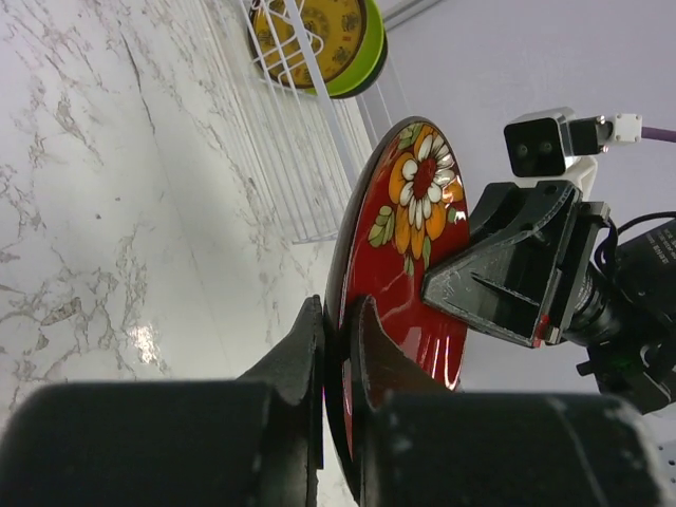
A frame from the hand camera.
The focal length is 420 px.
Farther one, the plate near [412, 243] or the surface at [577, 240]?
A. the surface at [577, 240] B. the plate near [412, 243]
A
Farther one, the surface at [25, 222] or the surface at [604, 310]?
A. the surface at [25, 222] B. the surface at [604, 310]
B
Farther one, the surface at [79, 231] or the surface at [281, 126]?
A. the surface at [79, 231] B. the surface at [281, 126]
B
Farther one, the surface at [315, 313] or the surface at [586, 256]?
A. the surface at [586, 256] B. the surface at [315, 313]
A
